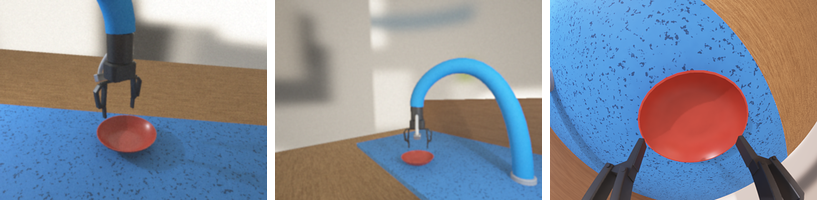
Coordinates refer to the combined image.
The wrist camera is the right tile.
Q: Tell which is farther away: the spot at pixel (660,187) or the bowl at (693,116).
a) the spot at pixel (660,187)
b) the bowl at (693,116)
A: a
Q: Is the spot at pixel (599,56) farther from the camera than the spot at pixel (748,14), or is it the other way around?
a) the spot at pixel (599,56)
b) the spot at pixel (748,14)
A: b
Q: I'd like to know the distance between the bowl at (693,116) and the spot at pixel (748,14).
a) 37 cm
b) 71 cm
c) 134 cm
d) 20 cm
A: c
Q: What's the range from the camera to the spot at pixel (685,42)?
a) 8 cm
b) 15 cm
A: b
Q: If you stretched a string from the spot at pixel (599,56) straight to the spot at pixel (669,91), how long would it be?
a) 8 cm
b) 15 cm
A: b
